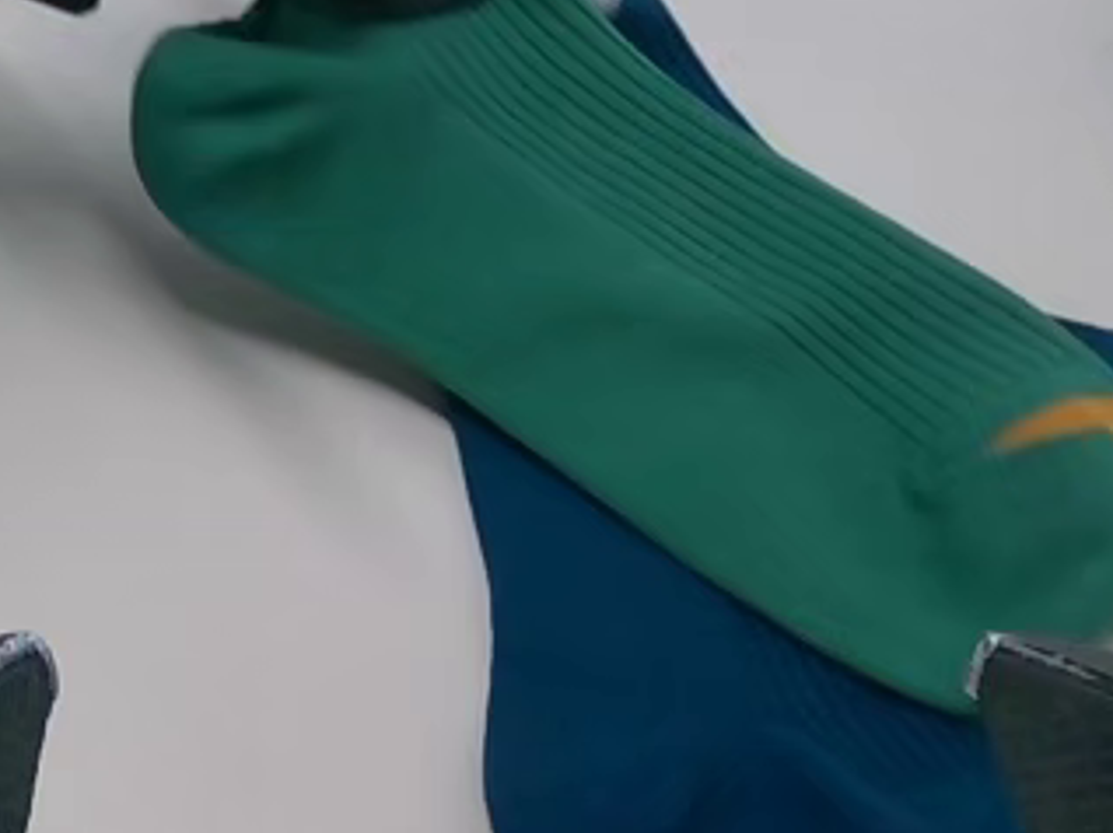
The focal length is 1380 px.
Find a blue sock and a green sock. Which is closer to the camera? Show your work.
Blue sock: pixel (726, 810), depth ≈ 21.2 cm
Green sock: pixel (778, 379), depth ≈ 26.8 cm
Comparison: 21.2 < 26.8
Closer: blue sock
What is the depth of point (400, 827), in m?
0.211
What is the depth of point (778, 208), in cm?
27.3
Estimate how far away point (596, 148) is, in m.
0.278
